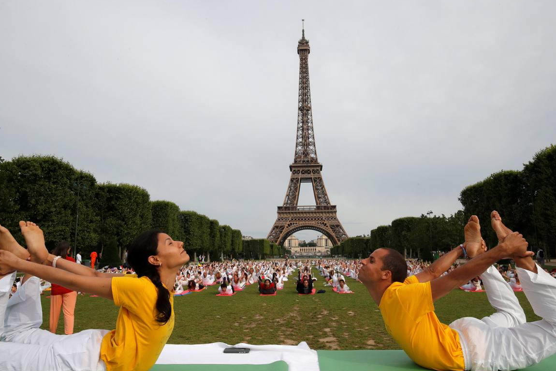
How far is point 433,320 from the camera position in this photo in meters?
2.93

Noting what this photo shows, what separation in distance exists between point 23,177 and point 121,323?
87.3 feet

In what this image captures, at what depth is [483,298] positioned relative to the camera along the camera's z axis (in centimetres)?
1176

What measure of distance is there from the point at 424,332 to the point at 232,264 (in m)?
28.1

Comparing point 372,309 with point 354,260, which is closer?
point 372,309

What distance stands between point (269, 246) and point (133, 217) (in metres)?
49.9

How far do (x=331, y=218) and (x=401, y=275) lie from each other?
6137 cm

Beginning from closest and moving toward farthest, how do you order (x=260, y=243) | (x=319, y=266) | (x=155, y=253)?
(x=155, y=253)
(x=319, y=266)
(x=260, y=243)

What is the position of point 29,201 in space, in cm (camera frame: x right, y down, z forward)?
(-1584, 103, 2407)

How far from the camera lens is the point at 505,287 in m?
3.39

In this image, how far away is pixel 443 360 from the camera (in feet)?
10.0

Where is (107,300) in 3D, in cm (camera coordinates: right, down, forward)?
(-584, 394, 1293)

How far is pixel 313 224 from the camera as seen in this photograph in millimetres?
64409

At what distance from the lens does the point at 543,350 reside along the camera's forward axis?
285cm

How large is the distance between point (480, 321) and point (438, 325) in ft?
1.38

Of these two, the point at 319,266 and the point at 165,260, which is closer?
the point at 165,260

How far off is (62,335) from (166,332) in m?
0.81

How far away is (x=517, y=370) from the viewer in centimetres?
318

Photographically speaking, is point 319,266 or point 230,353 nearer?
point 230,353

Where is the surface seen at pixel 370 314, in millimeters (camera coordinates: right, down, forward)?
(2191, 3062, 8966)

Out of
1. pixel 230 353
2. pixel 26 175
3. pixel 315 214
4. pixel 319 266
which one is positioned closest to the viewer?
pixel 230 353

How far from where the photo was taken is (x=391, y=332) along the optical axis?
306 cm

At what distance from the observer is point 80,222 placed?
88.2 feet
